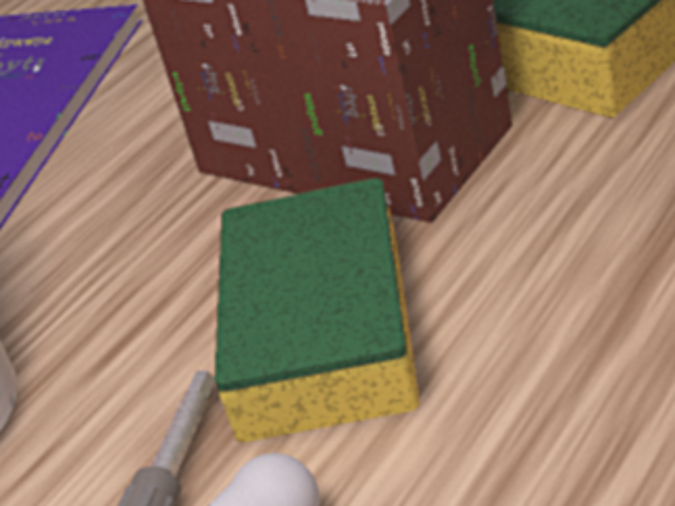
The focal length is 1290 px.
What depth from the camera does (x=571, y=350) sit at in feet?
1.418

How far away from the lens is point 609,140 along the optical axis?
1.709 feet

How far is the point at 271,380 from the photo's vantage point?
0.412m

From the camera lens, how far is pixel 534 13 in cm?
53.3

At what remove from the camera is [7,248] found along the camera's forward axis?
55.1 cm

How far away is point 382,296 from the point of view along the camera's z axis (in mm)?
427
